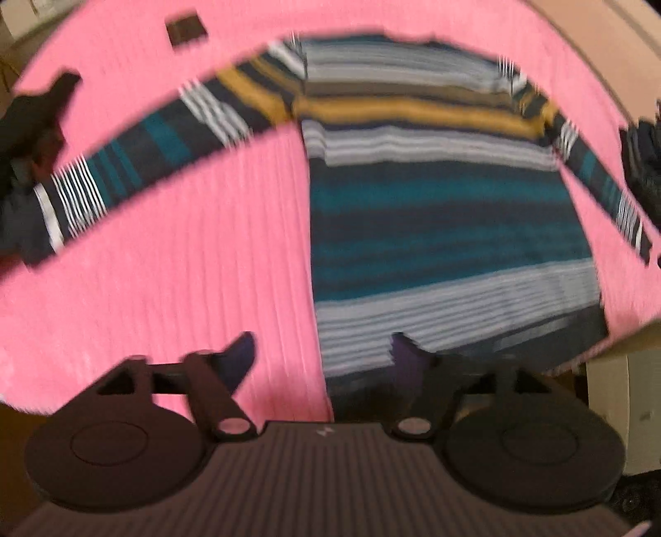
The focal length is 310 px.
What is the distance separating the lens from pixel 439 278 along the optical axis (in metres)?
0.33

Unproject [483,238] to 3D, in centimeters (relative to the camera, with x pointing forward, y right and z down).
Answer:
(34.6, 18.5, -4.6)

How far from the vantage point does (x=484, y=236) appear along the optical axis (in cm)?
34.7

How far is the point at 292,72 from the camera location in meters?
0.40

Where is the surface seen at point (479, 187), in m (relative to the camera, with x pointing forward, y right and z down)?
(0.366, 0.195, -0.118)

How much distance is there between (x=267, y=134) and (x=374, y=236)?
19.1cm

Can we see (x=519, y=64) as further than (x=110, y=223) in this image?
Yes

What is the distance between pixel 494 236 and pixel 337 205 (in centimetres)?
20.1

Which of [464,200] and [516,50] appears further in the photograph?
[516,50]

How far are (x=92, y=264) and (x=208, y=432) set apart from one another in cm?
35.3

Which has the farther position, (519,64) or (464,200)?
(519,64)

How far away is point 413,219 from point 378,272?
78mm

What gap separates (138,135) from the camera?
1.125 ft

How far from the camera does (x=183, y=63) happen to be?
39.3cm

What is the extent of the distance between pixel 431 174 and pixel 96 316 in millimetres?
444

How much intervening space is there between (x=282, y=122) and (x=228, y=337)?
0.28m

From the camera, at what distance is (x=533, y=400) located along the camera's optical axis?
0.06m

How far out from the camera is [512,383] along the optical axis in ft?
0.26

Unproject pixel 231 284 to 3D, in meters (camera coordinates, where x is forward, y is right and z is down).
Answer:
(0.304, -0.104, 0.009)

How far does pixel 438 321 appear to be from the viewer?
1.028 feet

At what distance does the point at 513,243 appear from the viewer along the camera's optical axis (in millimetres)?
350
